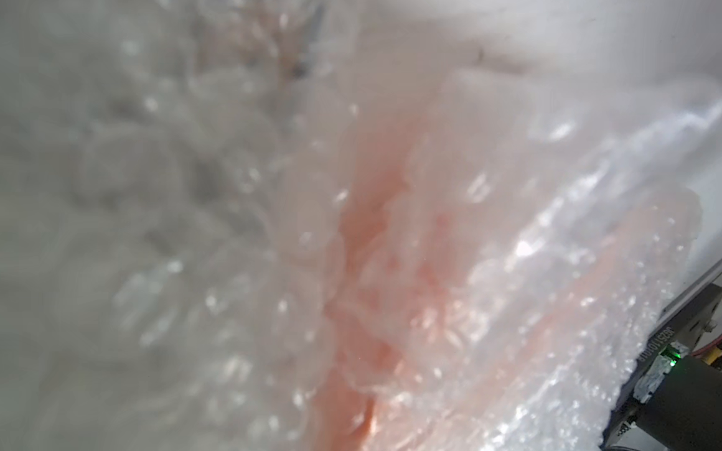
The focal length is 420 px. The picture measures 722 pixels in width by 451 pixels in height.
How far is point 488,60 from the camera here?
0.323 ft

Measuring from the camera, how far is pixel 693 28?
14.7 cm

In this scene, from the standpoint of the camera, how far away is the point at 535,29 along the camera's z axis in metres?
0.10

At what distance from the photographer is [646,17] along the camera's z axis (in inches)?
5.06

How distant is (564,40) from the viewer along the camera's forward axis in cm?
11.1

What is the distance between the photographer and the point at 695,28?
0.15 m

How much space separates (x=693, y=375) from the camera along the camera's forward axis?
0.30 meters
